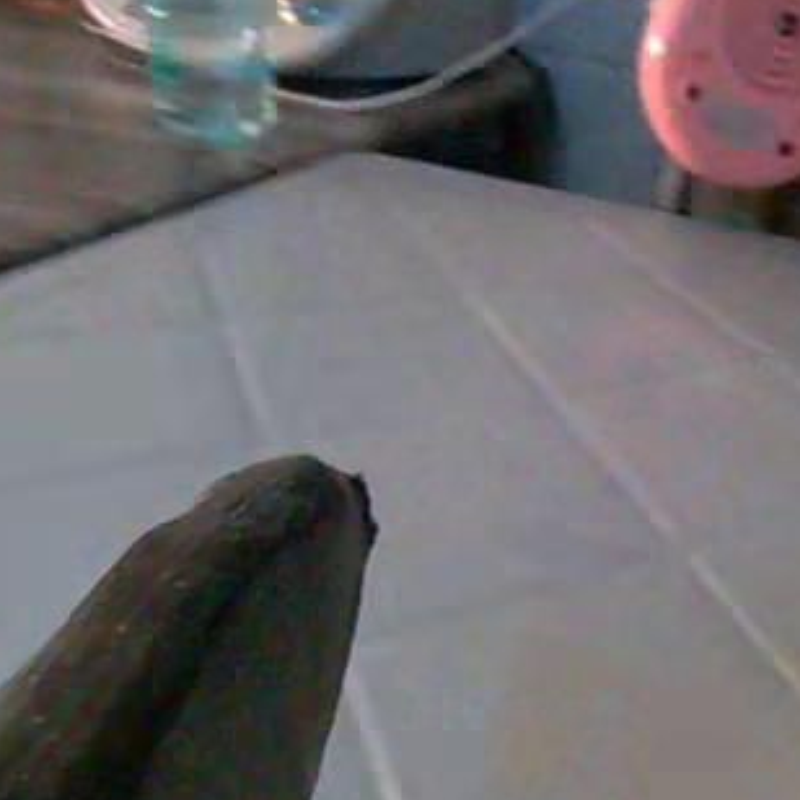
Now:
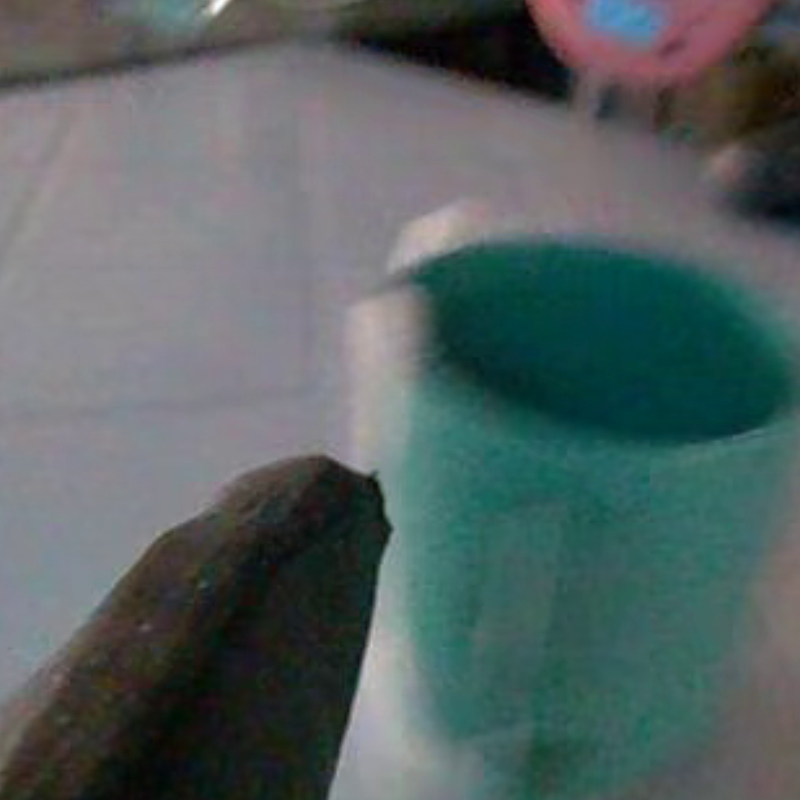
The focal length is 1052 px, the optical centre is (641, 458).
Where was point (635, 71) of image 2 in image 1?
[747, 173]
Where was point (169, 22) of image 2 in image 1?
[227, 145]
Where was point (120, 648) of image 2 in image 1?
on the gripper
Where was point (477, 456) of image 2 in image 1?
out of view
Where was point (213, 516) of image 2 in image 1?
on the gripper
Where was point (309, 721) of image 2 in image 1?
on the gripper
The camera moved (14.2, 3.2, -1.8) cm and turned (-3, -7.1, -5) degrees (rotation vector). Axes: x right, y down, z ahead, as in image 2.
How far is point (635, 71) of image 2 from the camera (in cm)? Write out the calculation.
In image 1: (747, 173)
Lens distortion: small
With the camera's turn undone = (747, 173) rotated by (3, 7.1, 5) degrees = (912, 123)
Parallax in x = 912 − 635 = 277 px
Pixels from centre = 912 − 641 = 271 px
Depth = (focal length × move right − pixels from centre × move ahead) ÷ parallax = (1052 × 14.2 − 271 × (-1.8)) ÷ 277 = (14938.4 − (-487.8)) ÷ 277 = 15426.2 ÷ 277 = 55.7 cm
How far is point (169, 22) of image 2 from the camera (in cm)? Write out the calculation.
In image 1: (227, 145)
Lens distortion: small
With the camera's turn undone = (227, 145) rotated by (3, 7.1, 5) degrees = (395, 69)
Parallax in x = 395 − 169 = 226 px
Pixels from centre = 395 − 641 = -246 px
Depth = (focal length × move right − pixels from centre × move ahead) ÷ parallax = (1052 × 14.2 − (-246) × (-1.8)) ÷ 226 = (14938.4 − 442.8) ÷ 226 = 14495.6 ÷ 226 = 64.1 cm
